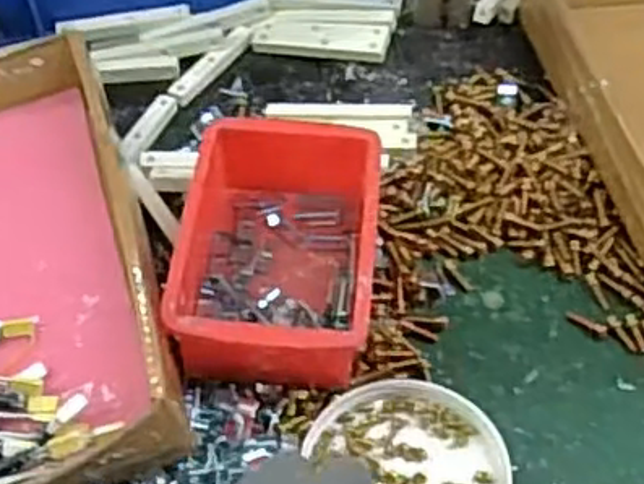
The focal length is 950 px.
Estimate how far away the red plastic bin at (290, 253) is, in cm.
50.4
